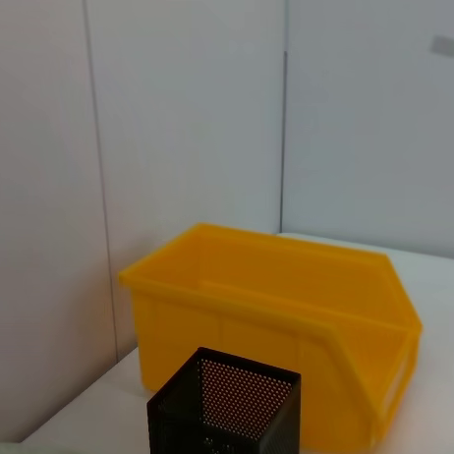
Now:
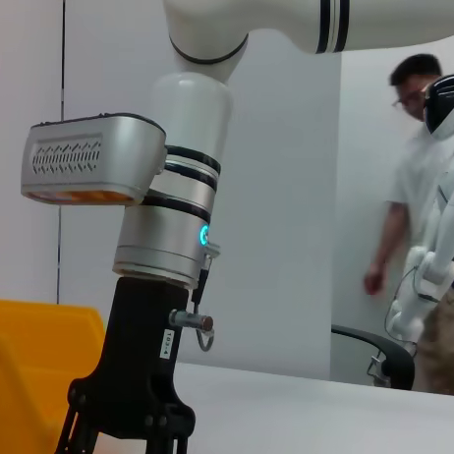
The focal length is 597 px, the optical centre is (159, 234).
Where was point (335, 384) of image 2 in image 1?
out of view
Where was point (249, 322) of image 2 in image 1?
out of view
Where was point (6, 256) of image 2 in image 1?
[243, 152]
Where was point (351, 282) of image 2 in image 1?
out of view
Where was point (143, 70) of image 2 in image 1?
out of view
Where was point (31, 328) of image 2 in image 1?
[313, 269]
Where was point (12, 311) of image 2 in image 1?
[291, 249]
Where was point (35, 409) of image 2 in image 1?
[366, 396]
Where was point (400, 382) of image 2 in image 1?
out of view
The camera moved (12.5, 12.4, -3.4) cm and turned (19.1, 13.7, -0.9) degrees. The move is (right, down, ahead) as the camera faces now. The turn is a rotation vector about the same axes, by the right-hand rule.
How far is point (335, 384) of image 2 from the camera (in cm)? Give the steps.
Same point in image 1: out of view, so can't triangulate
Estimated depth: about 74.3 cm
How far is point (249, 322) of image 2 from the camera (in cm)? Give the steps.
Same point in image 1: out of view, so can't triangulate
Estimated depth: about 82.9 cm
